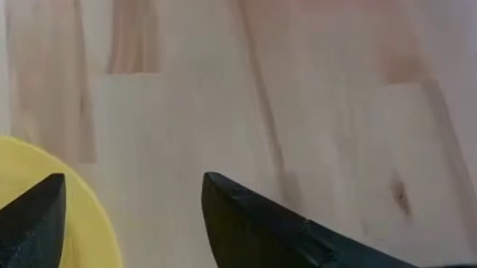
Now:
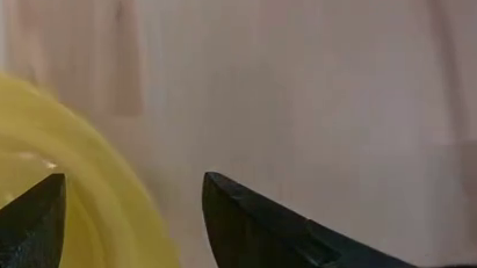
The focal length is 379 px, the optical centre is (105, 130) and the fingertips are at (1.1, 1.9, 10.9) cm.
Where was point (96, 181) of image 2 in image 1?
[72, 211]
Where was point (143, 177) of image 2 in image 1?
[103, 204]
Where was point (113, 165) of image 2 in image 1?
[83, 196]
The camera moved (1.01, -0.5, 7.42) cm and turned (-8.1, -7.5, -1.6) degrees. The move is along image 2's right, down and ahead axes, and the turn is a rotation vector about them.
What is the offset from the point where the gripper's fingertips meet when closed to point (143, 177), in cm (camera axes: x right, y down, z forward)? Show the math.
Match in image 1: (103, 204)
Lens distortion: small
With the camera's turn undone = (103, 204) rotated by (8.1, 7.5, 1.6) degrees = (151, 150)
Shift in y = 150 − 177 = -27 px
Pixels from centre = 150 − 130 = 20 px
Depth = (focal length × move down − pixels from centre × move ahead) ÷ shift = (379 × (-0.5) − 20 × 7.42) ÷ (-27) = (-189.5 − 148.4) ÷ (-27) = -337.9 ÷ (-27) = 12.5 cm
Right of the camera = (x − centre x) × depth ÷ focal length = (143 − 105) × 12.5 ÷ 379 = 1.3 cm
Down from the camera = (y − centre y) × depth ÷ focal length = (177 − 130) × 12.5 ÷ 379 = 1.6 cm
From the fingertips = (right, down, depth) − fingertips = (1.3, 1.6, 12.5) − (1.1, 1.9, 10.9) = (0.2, -0.3, 1.6) cm
Would the fingertips close on that exact spot? no
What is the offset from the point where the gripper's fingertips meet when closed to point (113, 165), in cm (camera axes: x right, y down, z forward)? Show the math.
Match in image 1: (83, 196)
Lens distortion: small
With the camera's turn undone = (83, 196) rotated by (8.1, 7.5, 1.6) degrees = (132, 142)
Shift in y = 142 − 165 = -23 px
Pixels from centre = 142 − 130 = 12 px
Depth = (focal length × move down − pixels from centre × move ahead) ÷ shift = (379 × (-0.5) − 12 × 7.42) ÷ (-23) = (-189.5 − 89.04) ÷ (-23) = -278.54 ÷ (-23) = 12.1 cm
Right of the camera = (x − centre x) × depth ÷ focal length = (113 − 105) × 12.1 ÷ 379 = 0.3 cm
Down from the camera = (y − centre y) × depth ÷ focal length = (165 − 130) × 12.1 ÷ 379 = 1.1 cm
From the fingertips = (right, down, depth) − fingertips = (0.3, 1.1, 12.1) − (1.1, 1.9, 10.9) = (-0.8, -0.8, 1.2) cm
Would the fingertips close on that exact spot? maybe
